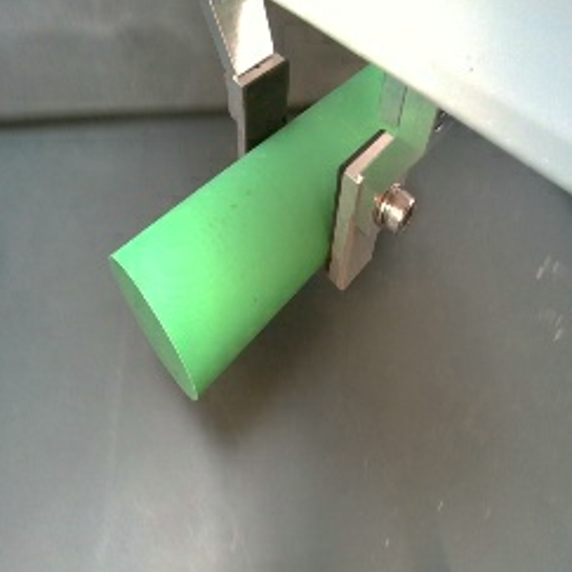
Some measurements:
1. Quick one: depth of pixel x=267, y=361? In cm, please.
approximately 15.4 centimeters
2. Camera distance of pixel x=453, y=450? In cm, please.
approximately 13.9 centimeters
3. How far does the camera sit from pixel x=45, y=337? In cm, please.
approximately 15.3 centimeters
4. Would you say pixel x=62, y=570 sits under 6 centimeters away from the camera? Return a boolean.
false
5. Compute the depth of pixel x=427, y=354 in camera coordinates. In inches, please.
approximately 6.3 inches
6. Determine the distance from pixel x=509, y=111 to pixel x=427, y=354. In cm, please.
approximately 10.9 centimeters
